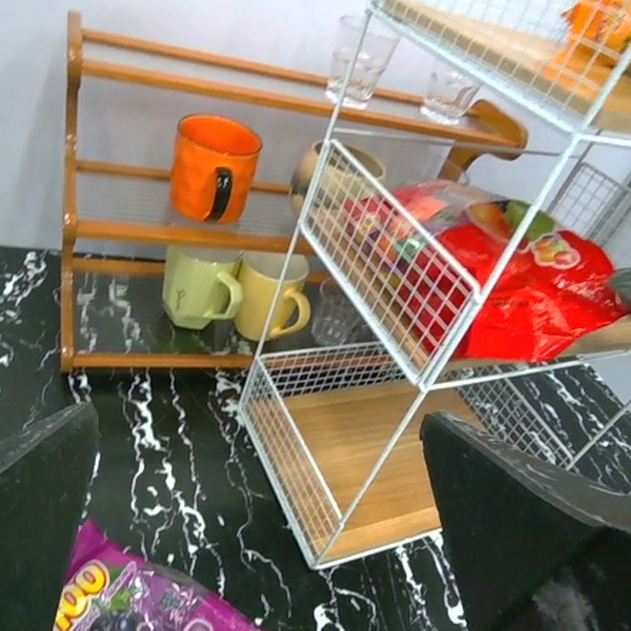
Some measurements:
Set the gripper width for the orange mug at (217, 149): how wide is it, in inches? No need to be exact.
3 inches.
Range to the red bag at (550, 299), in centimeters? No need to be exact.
35 centimeters.
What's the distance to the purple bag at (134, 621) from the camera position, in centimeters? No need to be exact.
38 centimeters.
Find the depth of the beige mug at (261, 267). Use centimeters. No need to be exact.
63 centimeters.
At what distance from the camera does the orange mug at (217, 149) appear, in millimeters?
583 millimeters.
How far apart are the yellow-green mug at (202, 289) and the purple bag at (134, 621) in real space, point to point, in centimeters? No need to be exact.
35 centimeters.
